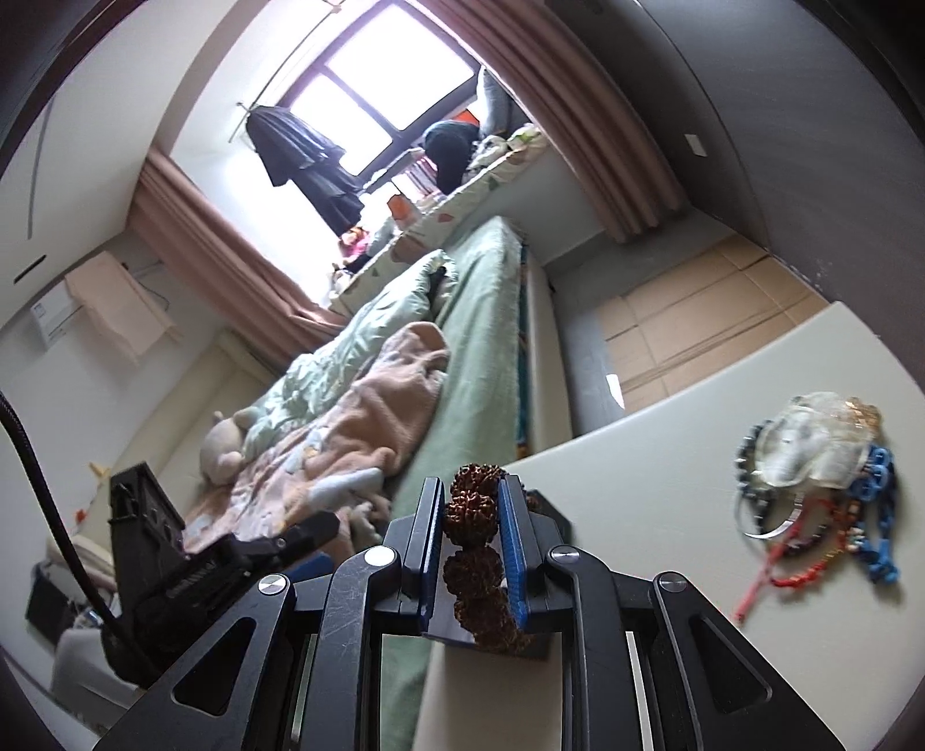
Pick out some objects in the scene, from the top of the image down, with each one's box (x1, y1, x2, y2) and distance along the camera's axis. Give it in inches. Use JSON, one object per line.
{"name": "pink curtain", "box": [128, 148, 346, 365], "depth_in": 60.9}
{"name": "green quilt", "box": [380, 218, 521, 751], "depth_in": 19.3}
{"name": "green quilt", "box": [242, 250, 457, 462], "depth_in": 43.7}
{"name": "pink blanket", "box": [184, 322, 449, 563], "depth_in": 18.9}
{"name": "white plush toy", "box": [199, 407, 261, 486], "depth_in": 48.7}
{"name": "black bead bracelet", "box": [735, 421, 832, 557], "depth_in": 6.4}

